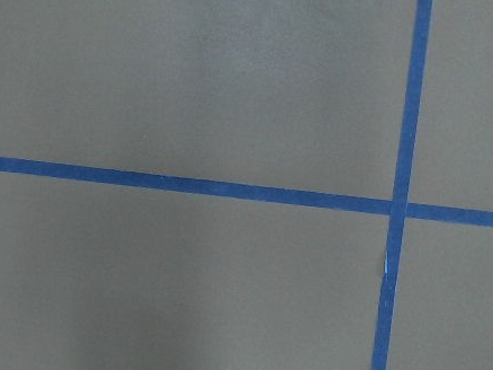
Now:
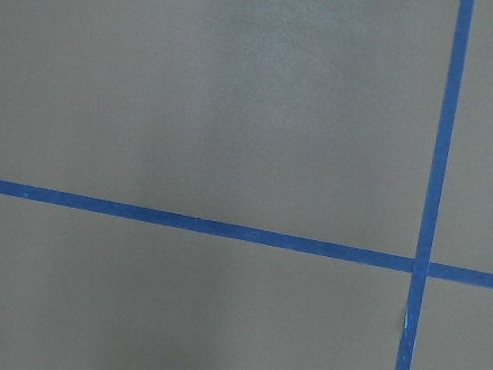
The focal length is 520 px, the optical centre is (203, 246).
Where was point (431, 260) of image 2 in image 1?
[409, 200]
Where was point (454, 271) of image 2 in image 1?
[433, 210]
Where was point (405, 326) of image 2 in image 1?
[386, 270]
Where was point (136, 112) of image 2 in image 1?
[90, 67]
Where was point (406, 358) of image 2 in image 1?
[389, 303]
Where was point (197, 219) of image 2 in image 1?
[164, 177]
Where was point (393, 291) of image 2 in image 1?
[372, 236]
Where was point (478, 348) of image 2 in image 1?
[462, 287]
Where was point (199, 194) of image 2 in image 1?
[164, 150]
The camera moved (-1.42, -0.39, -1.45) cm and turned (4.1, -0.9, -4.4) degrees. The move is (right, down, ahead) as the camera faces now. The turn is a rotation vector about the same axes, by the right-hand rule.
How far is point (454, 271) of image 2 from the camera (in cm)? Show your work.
Match in image 1: (433, 210)
Lens distortion: small
With the camera's turn undone = (433, 210) rotated by (-4.1, 0.9, 4.4) degrees = (443, 265)
Disparity in x = 443 - 454 = -11 px
Pixels from centre = 443 - 203 = 240 px
Depth = (focal length * move right - pixels from centre * move ahead) / disparity = (520 * (-1.42) - 240 * (-1.45)) / (-11) = (-738.4 - (-348)) / (-11) = -390.4 / (-11) = 35.5 cm
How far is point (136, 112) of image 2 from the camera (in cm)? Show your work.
Match in image 1: (90, 67)
Lens distortion: small
With the camera's turn undone = (90, 67) rotated by (-4.1, 0.9, 4.4) degrees = (113, 101)
Disparity in x = 113 - 136 = -23 px
Pixels from centre = 113 - 203 = -90 px
Depth = (focal length * move right - pixels from centre * move ahead) / disparity = (520 * (-1.42) - (-90) * (-1.45)) / (-23) = (-738.4 - 130.5) / (-23) = -868.9 / (-23) = 37.8 cm
